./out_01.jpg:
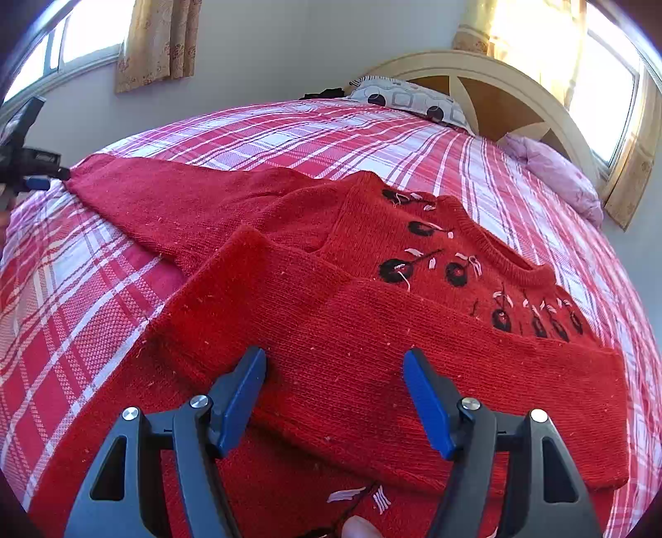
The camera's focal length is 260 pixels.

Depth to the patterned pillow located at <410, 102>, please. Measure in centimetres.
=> 88 centimeters
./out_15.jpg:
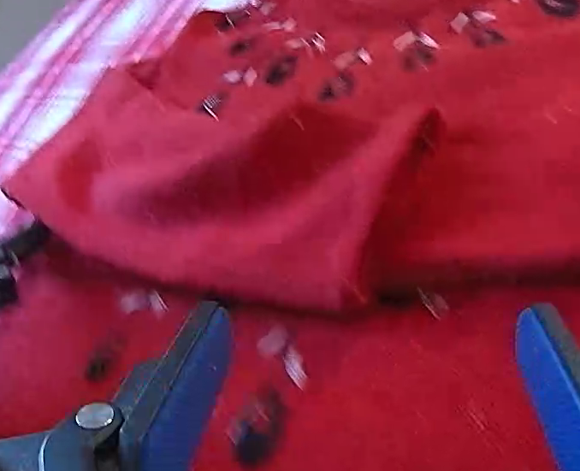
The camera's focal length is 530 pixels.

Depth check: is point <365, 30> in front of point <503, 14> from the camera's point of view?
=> no
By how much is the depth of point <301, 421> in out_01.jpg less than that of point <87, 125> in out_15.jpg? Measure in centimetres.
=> 27 centimeters
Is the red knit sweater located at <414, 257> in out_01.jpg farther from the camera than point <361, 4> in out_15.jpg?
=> no
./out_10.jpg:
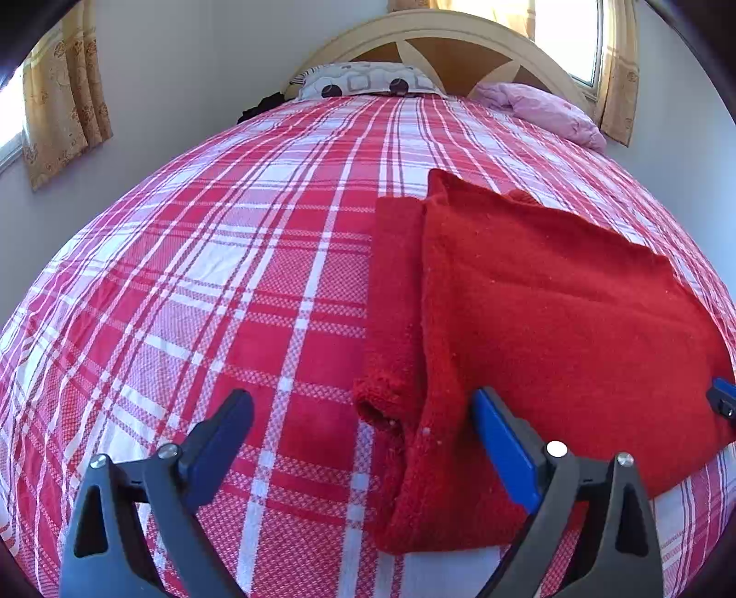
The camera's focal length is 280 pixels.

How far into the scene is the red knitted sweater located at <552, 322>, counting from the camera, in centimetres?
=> 13 centimeters
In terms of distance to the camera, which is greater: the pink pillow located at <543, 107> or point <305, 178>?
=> the pink pillow located at <543, 107>
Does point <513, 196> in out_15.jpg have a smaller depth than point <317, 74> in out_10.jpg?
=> yes
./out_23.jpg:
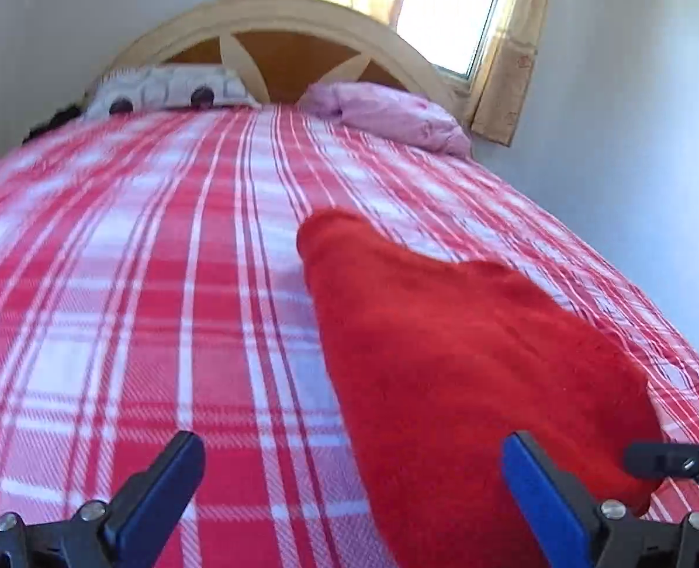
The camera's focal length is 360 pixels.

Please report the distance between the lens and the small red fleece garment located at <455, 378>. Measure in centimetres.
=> 15 centimeters
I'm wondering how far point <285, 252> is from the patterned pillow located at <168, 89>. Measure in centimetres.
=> 101 centimeters
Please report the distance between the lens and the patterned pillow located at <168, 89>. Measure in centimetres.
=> 92 centimeters
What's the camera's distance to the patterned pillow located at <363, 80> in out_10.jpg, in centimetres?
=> 81 centimeters
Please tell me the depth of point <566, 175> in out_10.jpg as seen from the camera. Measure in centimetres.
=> 37 centimeters
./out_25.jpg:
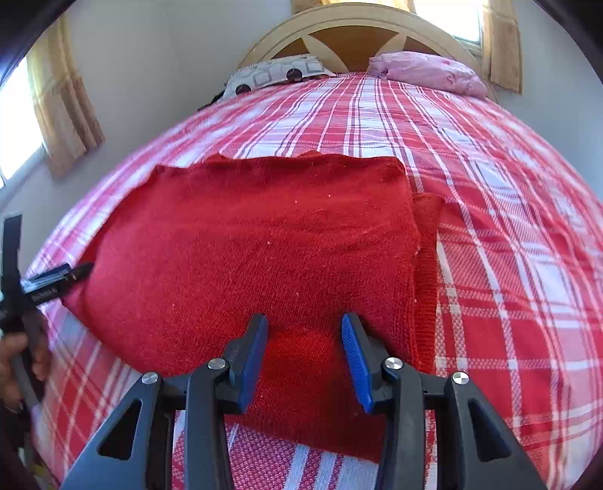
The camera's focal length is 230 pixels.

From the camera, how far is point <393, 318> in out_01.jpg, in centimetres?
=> 14 centimeters
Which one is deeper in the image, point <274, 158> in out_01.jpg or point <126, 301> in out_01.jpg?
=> point <274, 158> in out_01.jpg
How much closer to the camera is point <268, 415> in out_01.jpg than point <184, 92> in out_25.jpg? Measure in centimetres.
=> 135 centimeters
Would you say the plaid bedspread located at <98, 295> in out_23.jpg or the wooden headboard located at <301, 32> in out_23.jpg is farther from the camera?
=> the wooden headboard
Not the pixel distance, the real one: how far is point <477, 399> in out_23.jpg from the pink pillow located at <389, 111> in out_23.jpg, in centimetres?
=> 119 centimeters
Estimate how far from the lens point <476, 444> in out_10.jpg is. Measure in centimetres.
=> 9 centimeters
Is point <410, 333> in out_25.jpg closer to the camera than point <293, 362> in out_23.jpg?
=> yes
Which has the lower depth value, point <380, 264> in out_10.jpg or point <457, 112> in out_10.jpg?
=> point <380, 264> in out_10.jpg
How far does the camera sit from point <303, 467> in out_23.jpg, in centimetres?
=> 16 centimeters
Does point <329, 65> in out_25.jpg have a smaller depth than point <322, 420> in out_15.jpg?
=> no
